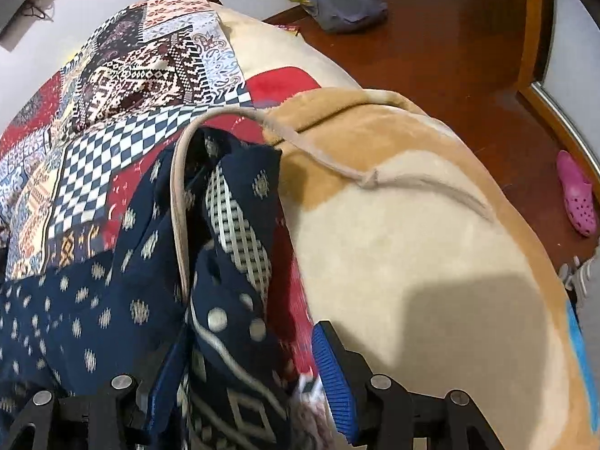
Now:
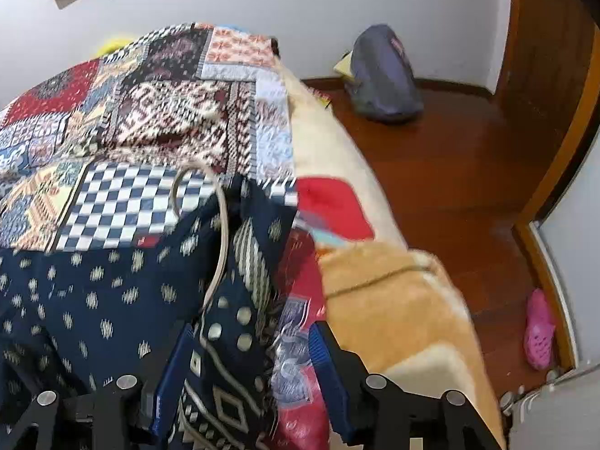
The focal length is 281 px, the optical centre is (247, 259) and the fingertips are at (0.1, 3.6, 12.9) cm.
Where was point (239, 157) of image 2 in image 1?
[194, 86]
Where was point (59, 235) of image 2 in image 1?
[54, 208]
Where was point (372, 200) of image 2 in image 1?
[326, 72]
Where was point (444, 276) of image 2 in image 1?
[418, 109]
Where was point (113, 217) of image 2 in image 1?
[93, 172]
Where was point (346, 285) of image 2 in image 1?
[290, 129]
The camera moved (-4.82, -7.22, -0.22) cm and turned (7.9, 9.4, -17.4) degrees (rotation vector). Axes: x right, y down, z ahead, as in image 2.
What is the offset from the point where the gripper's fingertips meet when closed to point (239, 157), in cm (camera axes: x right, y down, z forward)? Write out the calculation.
Same point in image 1: (194, 86)
Lens distortion: large, but it has little effect on this depth
Corrected for the turn = (194, 86) rotated by (-7.9, -9.4, 17.4) degrees = (198, 117)
Parallax in x = 198 - 239 = -41 px
Pixels from centre = 198 - 247 = -49 px
Depth = (focal length * move right - pixels from centre * move ahead) / parallax = (281 * (-4.82) - (-49) * (-0.22)) / (-41) = (-1354.42 - 10.78) / (-41) = -1365.2 / (-41) = 33.3 cm
Right of the camera ~ -1.0 cm
Down from the camera ~ -12.6 cm
Offset = (right, down, depth) - fingertips = (-1.0, -12.6, 33.3) - (0.1, 3.6, 12.9) = (-1.1, -16.2, 20.4) cm
Between the fingers? no
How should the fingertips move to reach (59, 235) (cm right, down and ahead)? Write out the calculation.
Same point in image 1: (54, 208)
Lens distortion: too large to triangulate
Depth ~ 23.9 cm
Right of the camera ~ -19.2 cm
Down from the camera ~ -2.4 cm
Offset = (right, down, depth) - fingertips = (-19.2, -2.4, 23.9) - (0.1, 3.6, 12.9) = (-19.3, -6.0, 11.0) cm
Between the fingers? no
